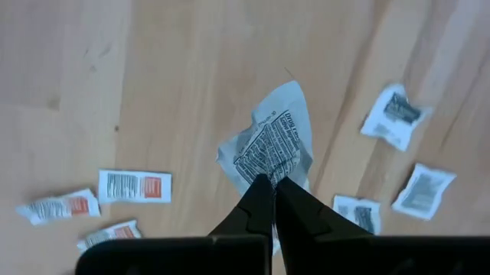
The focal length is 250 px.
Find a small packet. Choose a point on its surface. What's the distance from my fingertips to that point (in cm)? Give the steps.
Where the fingertips would meet: pixel (270, 183), depth ≈ 11.0 cm
Small packet: pixel (130, 186), depth ≈ 22.4 cm
Forward = object depth - fingertip depth = 22.4 - 11.0 = 11.4 cm
Right of the fingertips ≈ -11.6 cm
Down from the fingertips ≈ 2.3 cm
Distance = √(forward² + right² + down²) = √(11.4² + (-11.6)² + 2.3²) = 16.4 cm
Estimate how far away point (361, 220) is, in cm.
25.8
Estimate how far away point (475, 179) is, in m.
0.26
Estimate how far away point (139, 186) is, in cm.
22.5
